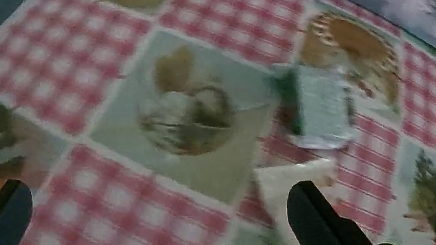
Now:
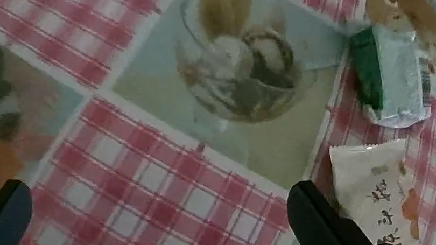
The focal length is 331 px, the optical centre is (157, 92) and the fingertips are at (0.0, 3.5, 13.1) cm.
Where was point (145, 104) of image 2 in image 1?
[113, 146]
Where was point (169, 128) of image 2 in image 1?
[131, 163]
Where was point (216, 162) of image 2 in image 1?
[166, 185]
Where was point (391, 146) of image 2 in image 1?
[318, 164]
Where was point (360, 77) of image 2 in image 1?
[287, 111]
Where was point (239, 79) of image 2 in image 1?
[184, 123]
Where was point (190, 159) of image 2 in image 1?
[147, 184]
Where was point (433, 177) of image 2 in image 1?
[372, 187]
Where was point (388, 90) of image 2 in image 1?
[309, 119]
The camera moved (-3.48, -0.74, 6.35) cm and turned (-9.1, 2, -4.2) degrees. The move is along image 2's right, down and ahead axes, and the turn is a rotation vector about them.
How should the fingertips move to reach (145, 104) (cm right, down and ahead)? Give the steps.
Match in image 1: (113, 146)
Lens distortion: small
With the camera's turn undone = (113, 146) rotated by (9.1, -2, 4.2) degrees = (100, 89)
Disparity in x = 100 − 145 = -45 px
Pixels from centre = 100 − 157 = -57 px
Depth = (focal length × move right − pixels from centre × move ahead) ÷ disparity = (331 × (-3.48) − (-57) × 6.35) ÷ (-45) = (-1151.88 − (-361.95)) ÷ (-45) = -789.93 ÷ (-45) = 17.6 cm
Right of the camera = (x − centre x) × depth ÷ focal length = (145 − 157) × 17.6 ÷ 331 = -0.6 cm
Down from the camera = (y − centre y) × depth ÷ focal length = (104 − 92) × 17.6 ÷ 331 = 0.6 cm
Offset = (right, down, depth) − fingertips = (-0.6, 0.6, 17.6) − (0.0, 3.5, 13.1) = (-0.6, -2.9, 4.5) cm
Between the fingers? no
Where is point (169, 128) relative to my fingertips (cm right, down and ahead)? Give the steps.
Match in image 1: (131, 163)
Lens distortion: small
With the camera's turn undone = (131, 163) rotated by (9.1, -2, 4.2) degrees = (117, 107)
Disparity in x = 117 − 169 = -52 px
Pixels from centre = 117 − 157 = -40 px
Depth = (focal length × move right − pixels from centre × move ahead) ÷ disparity = (331 × (-3.48) − (-40) × 6.35) ÷ (-52) = (-1151.88 − (-254)) ÷ (-52) = -897.88 ÷ (-52) = 17.3 cm
Right of the camera = (x − centre x) × depth ÷ focal length = (169 − 157) × 17.3 ÷ 331 = 0.6 cm
Down from the camera = (y − centre y) × depth ÷ focal length = (128 − 92) × 17.3 ÷ 331 = 1.9 cm
Offset = (right, down, depth) − fingertips = (0.6, 1.9, 17.3) − (0.0, 3.5, 13.1) = (0.6, -1.6, 4.2) cm
Between the fingers? no
